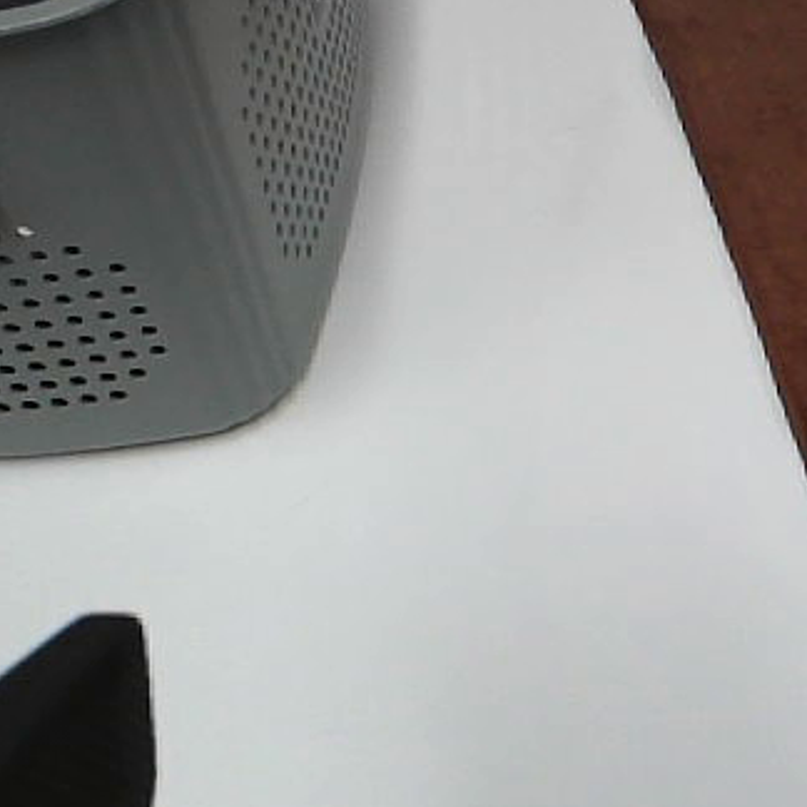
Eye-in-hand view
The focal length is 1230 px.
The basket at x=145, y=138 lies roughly 27.4cm from the fingertips.
